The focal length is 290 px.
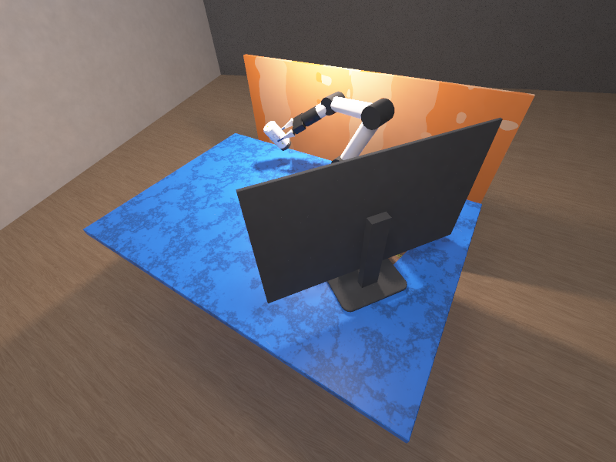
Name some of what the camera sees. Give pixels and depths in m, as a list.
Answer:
- monitor [356, 212]: 0.665 m
- jar [276, 135]: 1.267 m

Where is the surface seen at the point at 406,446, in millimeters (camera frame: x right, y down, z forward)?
(379, 835, 1106)

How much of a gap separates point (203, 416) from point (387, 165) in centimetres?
125.8

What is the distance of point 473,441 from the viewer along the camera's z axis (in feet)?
3.635

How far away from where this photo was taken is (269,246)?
626mm

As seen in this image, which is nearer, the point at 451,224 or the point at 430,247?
the point at 451,224

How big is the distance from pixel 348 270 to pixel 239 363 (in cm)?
85.9

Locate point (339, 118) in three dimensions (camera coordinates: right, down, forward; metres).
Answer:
(0.157, -0.564, 1.440)

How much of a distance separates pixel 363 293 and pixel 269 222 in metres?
0.417

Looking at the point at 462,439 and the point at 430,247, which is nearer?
the point at 430,247

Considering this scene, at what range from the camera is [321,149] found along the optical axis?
1.624 m

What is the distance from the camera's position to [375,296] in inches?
33.23

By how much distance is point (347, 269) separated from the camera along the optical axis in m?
0.817

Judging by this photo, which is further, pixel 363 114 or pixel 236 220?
pixel 236 220

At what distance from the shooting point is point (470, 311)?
1.485 m

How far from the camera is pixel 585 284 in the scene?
156.4 centimetres

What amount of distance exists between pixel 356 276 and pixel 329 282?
0.089m

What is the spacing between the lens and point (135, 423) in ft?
3.937
